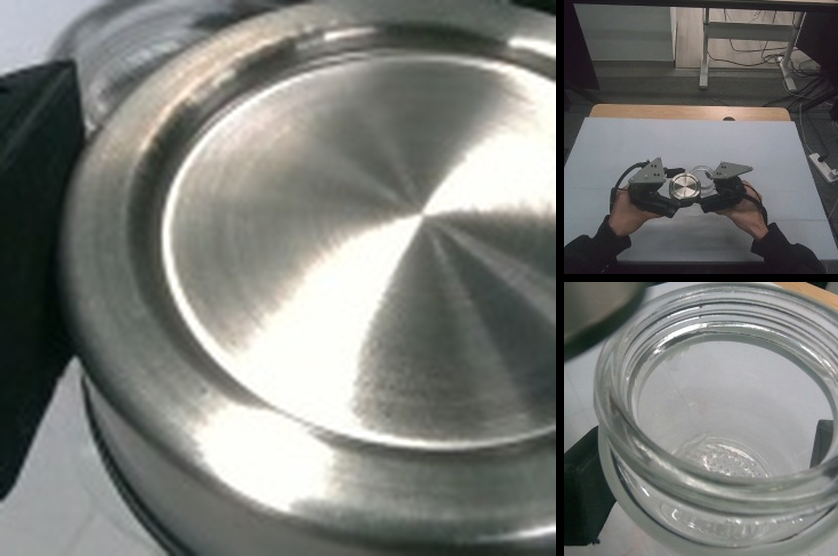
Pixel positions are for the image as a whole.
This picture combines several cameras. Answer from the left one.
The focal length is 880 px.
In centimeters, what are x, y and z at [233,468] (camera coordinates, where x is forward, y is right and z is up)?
(7.3, -0.3, -1.5)

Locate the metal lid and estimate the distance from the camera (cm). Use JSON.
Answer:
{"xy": [428, 306], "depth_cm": 8.2}

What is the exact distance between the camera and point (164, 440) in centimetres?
7.5

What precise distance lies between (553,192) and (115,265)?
4.4 cm

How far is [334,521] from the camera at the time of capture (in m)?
0.07

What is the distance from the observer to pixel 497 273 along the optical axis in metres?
0.08

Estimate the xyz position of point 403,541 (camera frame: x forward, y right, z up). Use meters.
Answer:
(0.069, 0.010, -0.020)

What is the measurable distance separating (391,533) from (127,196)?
44mm

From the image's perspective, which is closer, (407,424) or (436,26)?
(407,424)

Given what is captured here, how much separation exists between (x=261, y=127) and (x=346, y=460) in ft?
0.14

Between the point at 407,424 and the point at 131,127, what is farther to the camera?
the point at 131,127

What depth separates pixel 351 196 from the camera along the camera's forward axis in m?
0.09

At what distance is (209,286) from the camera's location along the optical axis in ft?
0.28

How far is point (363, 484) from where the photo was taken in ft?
0.23

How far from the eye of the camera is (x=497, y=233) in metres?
0.09

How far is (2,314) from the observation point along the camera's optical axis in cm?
8.1

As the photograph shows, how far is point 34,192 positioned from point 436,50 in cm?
4.9
